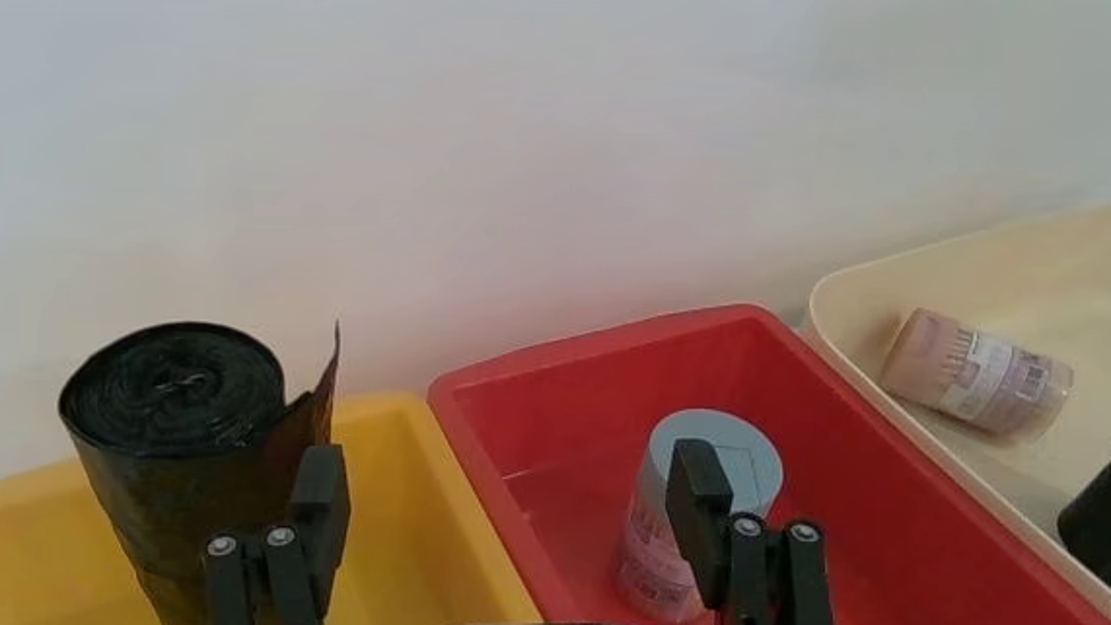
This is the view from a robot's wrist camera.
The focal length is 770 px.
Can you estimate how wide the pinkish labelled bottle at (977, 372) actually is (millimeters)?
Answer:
Looks like 52 mm.
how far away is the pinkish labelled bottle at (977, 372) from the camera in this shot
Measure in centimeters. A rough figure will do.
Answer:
Approximately 43 cm.
